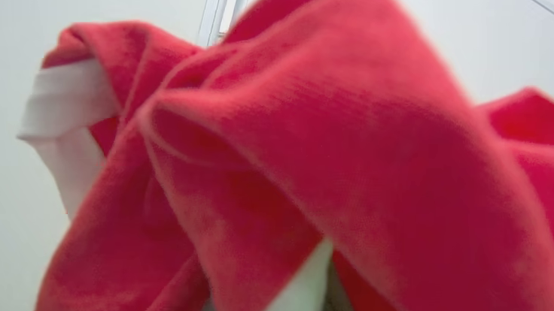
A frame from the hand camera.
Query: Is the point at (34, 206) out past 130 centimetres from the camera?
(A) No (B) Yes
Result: A
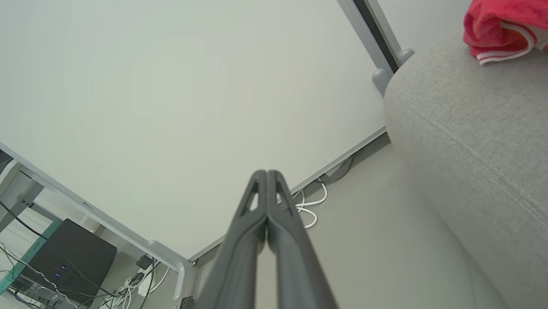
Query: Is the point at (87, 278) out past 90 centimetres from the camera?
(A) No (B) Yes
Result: B
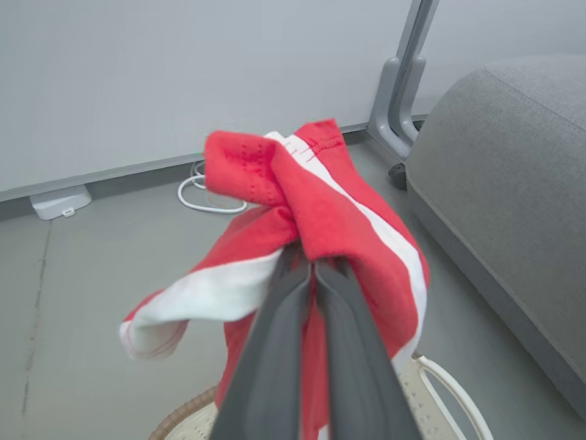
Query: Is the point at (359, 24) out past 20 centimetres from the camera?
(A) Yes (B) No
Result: A
